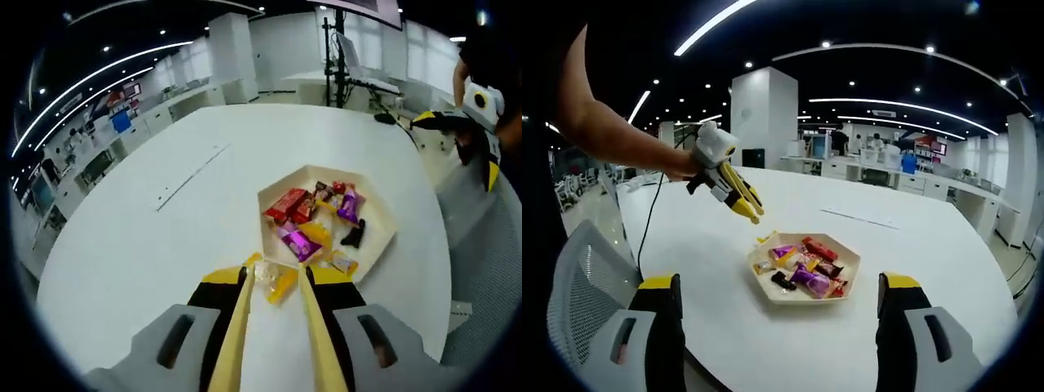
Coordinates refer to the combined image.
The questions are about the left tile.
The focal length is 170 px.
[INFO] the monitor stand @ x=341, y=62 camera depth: 0.688 meters
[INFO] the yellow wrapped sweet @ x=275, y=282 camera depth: 0.183 meters
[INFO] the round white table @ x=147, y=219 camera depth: 0.304 meters
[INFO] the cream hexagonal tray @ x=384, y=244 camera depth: 0.185 meters
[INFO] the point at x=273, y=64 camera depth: 3.757 meters
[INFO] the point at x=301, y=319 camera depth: 0.161 meters
